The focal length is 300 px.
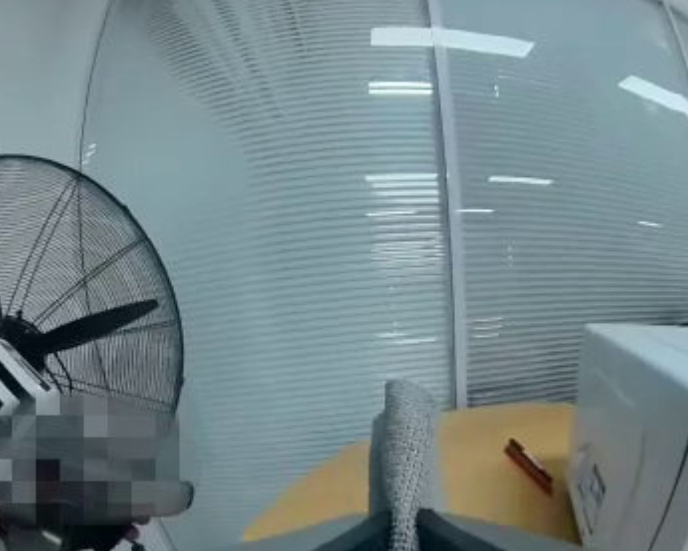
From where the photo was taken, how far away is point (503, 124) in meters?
0.762

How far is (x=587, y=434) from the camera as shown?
24.5 cm

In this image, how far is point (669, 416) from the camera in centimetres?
10.7

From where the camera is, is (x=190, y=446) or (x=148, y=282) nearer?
(x=148, y=282)

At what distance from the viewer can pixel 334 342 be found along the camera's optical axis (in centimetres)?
78.7

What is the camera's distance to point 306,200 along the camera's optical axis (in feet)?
2.643

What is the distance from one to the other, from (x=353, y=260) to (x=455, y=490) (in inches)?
22.86

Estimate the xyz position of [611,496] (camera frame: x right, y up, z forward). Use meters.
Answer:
(0.235, -0.183, 0.151)

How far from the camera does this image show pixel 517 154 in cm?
75.5

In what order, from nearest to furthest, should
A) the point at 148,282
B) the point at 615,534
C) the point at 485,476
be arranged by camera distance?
the point at 615,534, the point at 485,476, the point at 148,282

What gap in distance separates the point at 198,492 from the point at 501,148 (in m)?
1.392

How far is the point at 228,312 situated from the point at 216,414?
0.301 meters

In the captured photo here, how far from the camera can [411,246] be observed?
0.780m

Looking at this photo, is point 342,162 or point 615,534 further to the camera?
point 342,162

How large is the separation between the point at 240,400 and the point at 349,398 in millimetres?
316

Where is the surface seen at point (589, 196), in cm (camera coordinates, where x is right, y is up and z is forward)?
(69.1, 27.7, 72.8)

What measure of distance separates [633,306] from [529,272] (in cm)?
40.9

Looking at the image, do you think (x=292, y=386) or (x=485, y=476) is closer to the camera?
(x=485, y=476)

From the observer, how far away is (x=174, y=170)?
837 mm

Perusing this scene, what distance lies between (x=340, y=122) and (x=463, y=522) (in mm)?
882

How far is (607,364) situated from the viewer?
0.735 ft

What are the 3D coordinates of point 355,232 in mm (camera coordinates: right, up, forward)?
(29, 110, 793)

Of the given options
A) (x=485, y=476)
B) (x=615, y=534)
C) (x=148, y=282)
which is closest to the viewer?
(x=615, y=534)
